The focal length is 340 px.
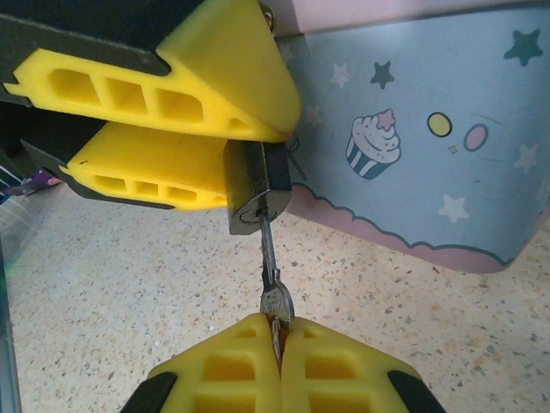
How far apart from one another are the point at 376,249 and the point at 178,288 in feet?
0.451

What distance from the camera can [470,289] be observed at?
150mm

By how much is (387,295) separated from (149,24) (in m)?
0.149

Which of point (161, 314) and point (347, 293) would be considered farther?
point (161, 314)

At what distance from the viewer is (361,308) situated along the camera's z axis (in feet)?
0.549

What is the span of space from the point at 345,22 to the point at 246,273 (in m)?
0.159

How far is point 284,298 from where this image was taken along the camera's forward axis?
85mm

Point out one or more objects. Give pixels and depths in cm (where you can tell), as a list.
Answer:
- small key (277,303): 8.7 cm
- speckled table (103,292): 27.1 cm
- dark padlock (255,188): 8.8 cm
- pale blue cartoon tin (412,146)

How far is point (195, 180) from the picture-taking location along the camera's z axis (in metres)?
0.112

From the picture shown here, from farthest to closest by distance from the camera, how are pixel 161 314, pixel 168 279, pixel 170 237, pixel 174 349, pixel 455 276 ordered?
1. pixel 170 237
2. pixel 168 279
3. pixel 161 314
4. pixel 174 349
5. pixel 455 276

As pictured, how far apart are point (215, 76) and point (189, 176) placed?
0.147 ft

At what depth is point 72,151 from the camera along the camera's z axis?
104 millimetres

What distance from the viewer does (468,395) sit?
126 millimetres

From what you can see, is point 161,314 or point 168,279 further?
point 168,279

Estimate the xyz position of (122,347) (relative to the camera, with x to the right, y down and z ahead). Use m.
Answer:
(-0.103, 0.092, 0.223)

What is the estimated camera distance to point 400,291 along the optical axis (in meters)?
0.164

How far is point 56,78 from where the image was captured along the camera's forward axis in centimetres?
7.4

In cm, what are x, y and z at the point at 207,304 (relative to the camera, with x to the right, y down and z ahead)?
(-4.4, 6.0, 21.4)
